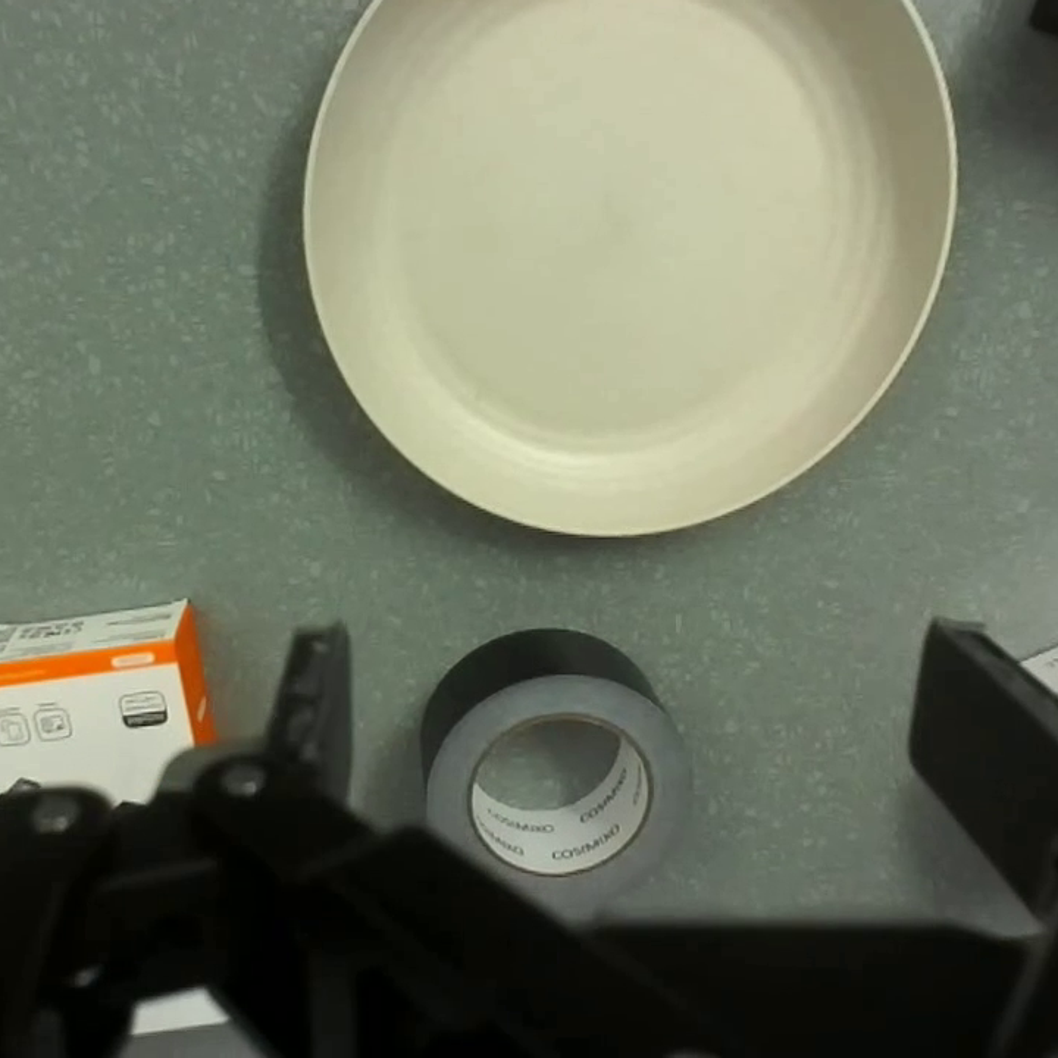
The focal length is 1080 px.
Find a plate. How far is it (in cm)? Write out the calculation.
Pixel: (634, 181)
Edges: (309, 268), (942, 268)
Span in pixels = 942 − 309 = 633 px
Physical span ≈ 25.1 cm
Depth = focal length × physical span ÷ span in pixels = 1080 × 25.1 ÷ 633 = 42.8 cm
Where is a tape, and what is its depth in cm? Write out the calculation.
Pixel: (550, 673)
Edges: (444, 677), (668, 848)
Span in pixels = √((668 − 444)² + (848 − 677)²) = 282 px
Physical span ≈ 12.5 cm
Depth = focal length × physical span ÷ span in pixels = 1080 × 12.5 ÷ 282 = 47.9 cm
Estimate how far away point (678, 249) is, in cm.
44.7
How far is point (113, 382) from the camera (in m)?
0.465
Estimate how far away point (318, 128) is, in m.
0.400
